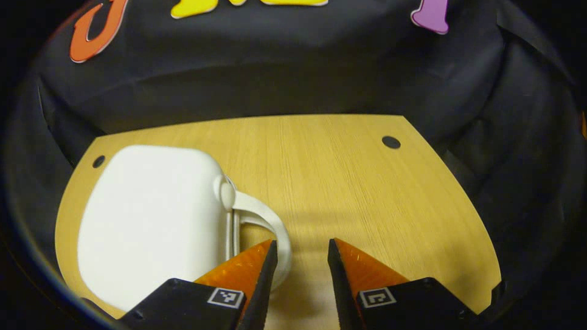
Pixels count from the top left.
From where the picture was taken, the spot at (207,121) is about 0.56 m away.
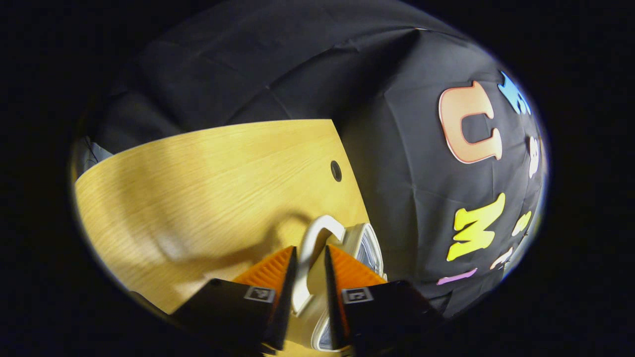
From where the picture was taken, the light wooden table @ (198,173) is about 0.09 m away.
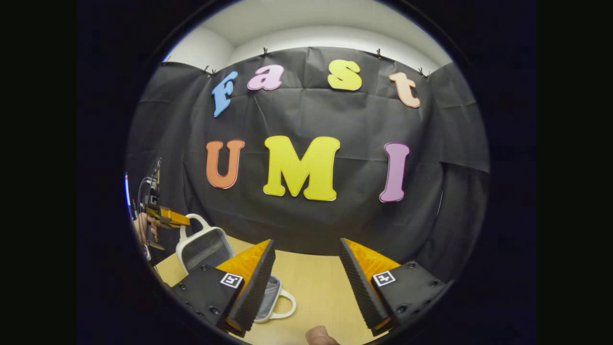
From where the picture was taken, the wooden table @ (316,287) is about 0.55 m away.
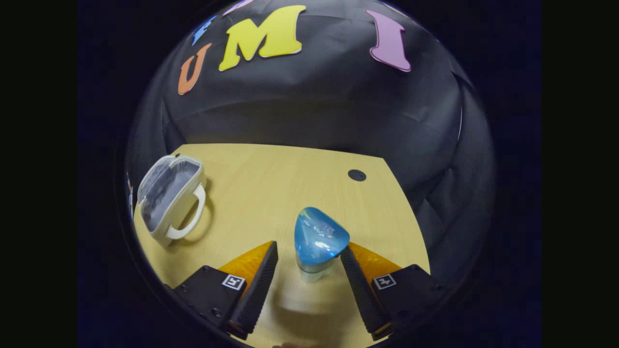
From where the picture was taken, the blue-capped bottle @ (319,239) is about 0.13 m away.
